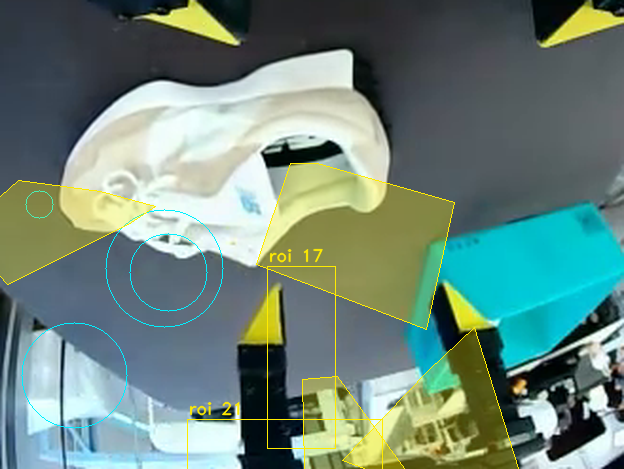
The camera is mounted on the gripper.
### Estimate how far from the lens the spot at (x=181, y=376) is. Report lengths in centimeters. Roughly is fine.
Approximately 81 centimetres.

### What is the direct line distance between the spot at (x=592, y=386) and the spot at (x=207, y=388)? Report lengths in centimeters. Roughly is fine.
Approximately 259 centimetres.

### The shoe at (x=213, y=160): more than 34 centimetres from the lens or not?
No.

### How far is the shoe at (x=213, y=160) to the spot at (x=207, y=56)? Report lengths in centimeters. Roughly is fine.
Approximately 10 centimetres.

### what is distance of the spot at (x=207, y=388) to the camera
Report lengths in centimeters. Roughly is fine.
Approximately 90 centimetres.

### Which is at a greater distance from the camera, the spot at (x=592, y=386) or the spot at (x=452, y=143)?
The spot at (x=592, y=386).

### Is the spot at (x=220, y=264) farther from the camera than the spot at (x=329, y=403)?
No.

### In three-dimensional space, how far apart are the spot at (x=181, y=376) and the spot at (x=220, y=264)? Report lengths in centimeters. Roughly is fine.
Approximately 45 centimetres.

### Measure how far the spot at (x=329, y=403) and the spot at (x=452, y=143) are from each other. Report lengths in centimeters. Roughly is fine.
Approximately 190 centimetres.

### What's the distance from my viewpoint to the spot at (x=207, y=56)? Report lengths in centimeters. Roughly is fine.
Approximately 28 centimetres.

